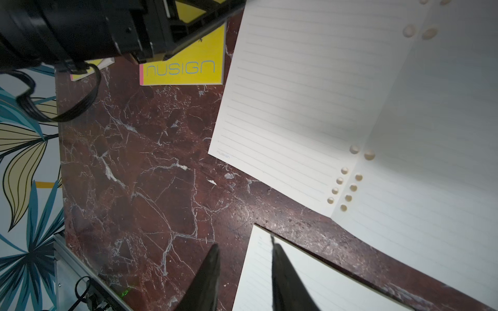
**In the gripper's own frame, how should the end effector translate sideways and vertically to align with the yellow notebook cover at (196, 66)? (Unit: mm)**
left 63 mm; up 81 mm

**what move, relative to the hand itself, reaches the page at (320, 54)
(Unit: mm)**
right 65 mm; up 92 mm; forward 112 mm

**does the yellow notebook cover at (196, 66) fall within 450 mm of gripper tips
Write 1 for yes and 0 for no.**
1

